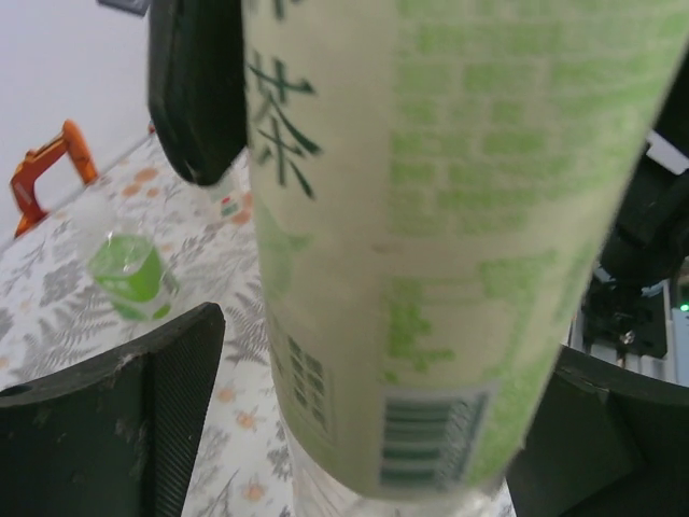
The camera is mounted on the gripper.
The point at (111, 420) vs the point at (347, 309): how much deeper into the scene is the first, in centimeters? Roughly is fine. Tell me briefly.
Just about 3cm.
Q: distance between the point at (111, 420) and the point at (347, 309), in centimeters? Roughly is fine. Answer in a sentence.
I'd say 6cm.
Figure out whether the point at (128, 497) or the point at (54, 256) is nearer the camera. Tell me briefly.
The point at (128, 497), by the look of it.
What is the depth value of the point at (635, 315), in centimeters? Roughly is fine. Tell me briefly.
About 42cm from the camera.
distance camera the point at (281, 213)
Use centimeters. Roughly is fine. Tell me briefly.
About 5cm from the camera.
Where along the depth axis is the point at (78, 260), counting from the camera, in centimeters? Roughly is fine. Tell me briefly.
55cm from the camera.
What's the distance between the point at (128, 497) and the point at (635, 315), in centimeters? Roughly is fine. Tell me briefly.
47cm
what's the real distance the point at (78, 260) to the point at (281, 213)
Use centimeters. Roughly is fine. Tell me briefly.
About 61cm, straight-line.
